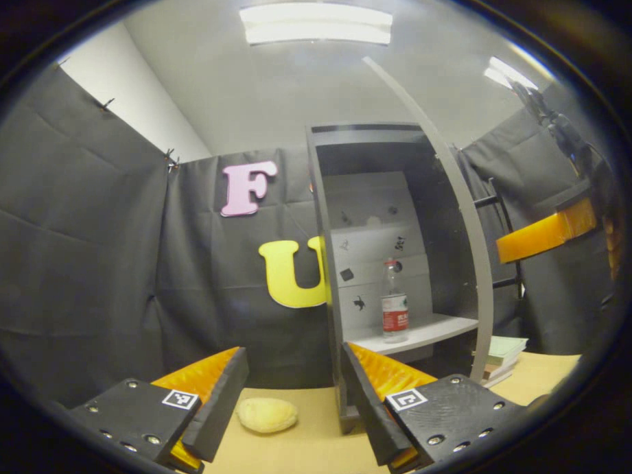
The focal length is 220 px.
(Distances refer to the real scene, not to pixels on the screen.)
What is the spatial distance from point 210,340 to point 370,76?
8.486ft

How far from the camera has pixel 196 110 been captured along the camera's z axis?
1.774m

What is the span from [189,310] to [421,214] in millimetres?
1034

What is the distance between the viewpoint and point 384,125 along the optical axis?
0.580 meters

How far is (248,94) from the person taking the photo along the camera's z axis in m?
1.706

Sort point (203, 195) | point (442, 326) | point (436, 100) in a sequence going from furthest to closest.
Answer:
point (436, 100), point (203, 195), point (442, 326)

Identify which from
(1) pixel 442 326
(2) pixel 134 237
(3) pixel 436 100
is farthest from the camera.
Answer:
(3) pixel 436 100

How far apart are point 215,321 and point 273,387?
1.395 ft

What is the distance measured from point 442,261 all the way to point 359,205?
1.250ft

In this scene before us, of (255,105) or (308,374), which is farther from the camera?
(255,105)

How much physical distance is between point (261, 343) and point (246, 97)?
7.791ft

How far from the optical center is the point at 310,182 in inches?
41.16

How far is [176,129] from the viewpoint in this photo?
1.601 meters

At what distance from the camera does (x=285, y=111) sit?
2.006 m

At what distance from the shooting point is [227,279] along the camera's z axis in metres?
0.831

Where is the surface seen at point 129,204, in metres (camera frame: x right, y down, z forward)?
(-0.784, -0.158, 0.673)

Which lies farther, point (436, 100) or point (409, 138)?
point (436, 100)

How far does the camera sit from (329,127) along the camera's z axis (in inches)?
22.82

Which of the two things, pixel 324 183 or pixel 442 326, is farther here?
pixel 324 183

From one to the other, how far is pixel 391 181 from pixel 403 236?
255 mm

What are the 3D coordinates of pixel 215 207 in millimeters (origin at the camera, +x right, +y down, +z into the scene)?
(-470, -159, 951)

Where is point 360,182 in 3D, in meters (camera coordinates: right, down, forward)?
(0.179, -0.240, 0.830)

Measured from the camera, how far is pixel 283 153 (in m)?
1.116
